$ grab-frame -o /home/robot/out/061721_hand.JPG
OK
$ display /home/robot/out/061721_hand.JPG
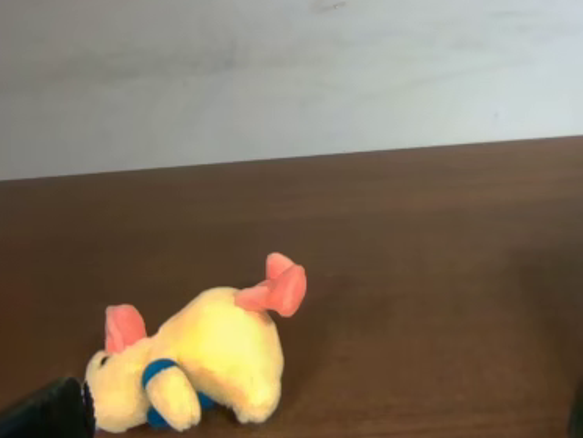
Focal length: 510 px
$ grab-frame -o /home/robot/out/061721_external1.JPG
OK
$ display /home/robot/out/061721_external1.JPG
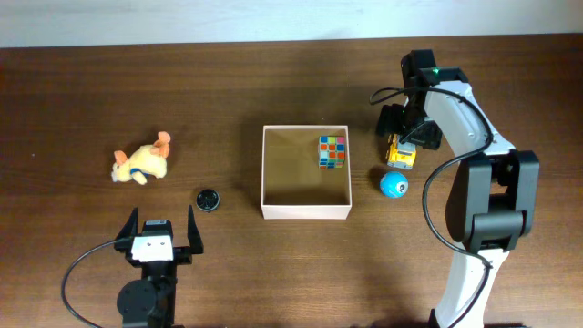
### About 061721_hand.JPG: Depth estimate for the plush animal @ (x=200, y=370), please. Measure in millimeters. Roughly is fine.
290 mm

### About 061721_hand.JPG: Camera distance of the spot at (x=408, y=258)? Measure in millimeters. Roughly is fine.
414 mm

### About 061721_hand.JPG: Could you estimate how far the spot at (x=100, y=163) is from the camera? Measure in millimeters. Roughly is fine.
666 mm

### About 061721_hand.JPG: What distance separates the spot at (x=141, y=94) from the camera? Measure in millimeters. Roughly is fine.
614 mm

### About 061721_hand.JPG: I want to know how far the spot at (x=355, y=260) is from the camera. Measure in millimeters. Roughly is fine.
423 mm

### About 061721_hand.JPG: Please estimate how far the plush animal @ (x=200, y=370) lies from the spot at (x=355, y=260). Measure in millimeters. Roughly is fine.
177 mm

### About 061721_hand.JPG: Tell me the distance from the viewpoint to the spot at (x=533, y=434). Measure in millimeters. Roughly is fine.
260 mm

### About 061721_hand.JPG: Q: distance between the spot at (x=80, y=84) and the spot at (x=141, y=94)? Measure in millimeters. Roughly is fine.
72 mm

